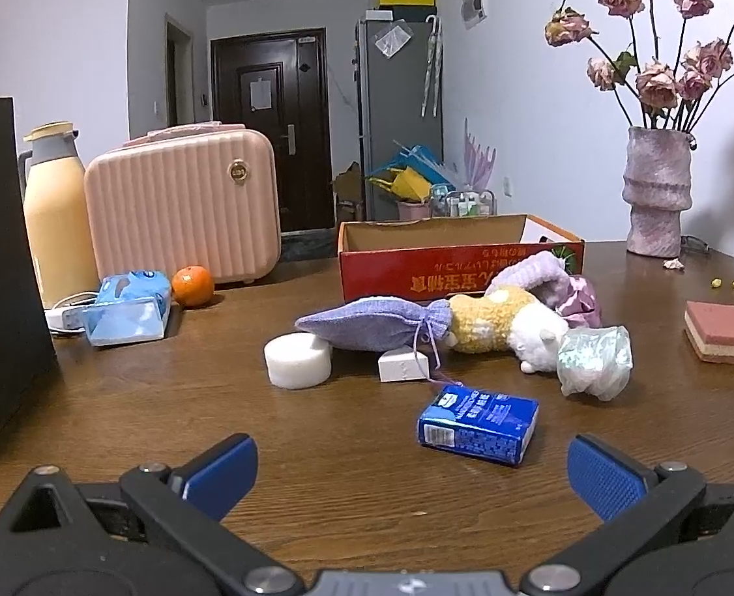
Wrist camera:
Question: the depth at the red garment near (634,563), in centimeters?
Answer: I can't see the red garment here.

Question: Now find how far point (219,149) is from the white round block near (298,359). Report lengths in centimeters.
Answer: 39 cm

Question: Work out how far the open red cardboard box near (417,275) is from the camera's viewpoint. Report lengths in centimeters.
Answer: 61 cm, roughly.

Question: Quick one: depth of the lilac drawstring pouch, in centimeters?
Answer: Its depth is about 42 cm.

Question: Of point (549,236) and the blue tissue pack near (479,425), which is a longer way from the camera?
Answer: Farther: point (549,236)

